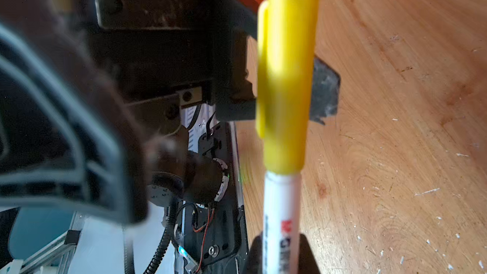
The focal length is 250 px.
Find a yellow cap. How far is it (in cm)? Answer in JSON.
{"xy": [289, 9], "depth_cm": 5.1}
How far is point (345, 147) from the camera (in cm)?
29.1
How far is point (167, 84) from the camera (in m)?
0.123
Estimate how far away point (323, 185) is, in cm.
28.7
